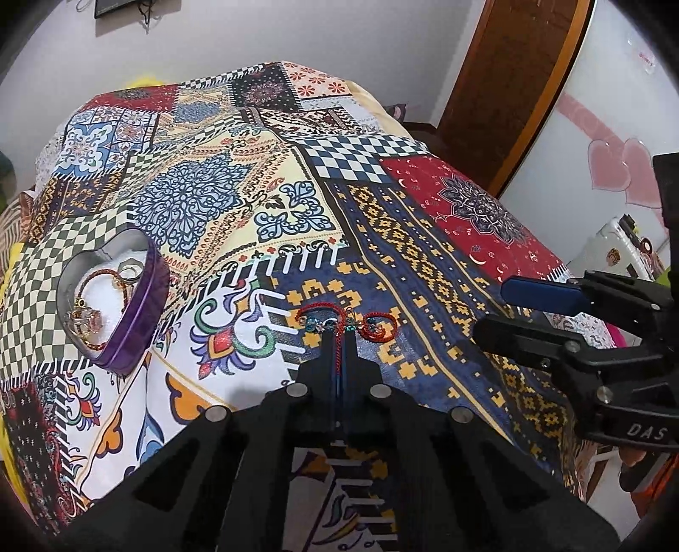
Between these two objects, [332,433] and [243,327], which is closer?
[332,433]

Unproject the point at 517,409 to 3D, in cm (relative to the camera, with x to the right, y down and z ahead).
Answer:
(9.2, 7.1, 9.9)

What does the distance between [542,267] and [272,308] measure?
25.4 cm

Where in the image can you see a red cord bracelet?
[384, 328]

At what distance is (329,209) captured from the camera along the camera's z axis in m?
0.185

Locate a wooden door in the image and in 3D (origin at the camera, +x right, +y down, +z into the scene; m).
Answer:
[509, 85], at (1.123, -1.246, 1.110)

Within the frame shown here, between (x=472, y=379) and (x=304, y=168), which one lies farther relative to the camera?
(x=304, y=168)

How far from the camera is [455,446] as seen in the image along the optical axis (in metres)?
0.055

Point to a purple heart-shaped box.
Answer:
[144,306]

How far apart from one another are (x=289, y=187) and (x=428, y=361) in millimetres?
149

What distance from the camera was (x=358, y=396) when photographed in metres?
0.080

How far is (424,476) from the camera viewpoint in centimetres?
4.5

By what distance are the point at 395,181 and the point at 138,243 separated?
0.789ft

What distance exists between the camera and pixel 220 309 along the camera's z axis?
0.125 metres

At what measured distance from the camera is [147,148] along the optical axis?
0.313 meters

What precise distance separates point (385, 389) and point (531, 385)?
0.110 m

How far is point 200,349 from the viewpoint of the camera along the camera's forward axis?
112mm

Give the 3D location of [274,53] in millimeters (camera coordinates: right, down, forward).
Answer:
(-336, -1120, 946)

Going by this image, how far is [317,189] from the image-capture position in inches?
7.54

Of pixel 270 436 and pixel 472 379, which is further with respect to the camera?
pixel 472 379
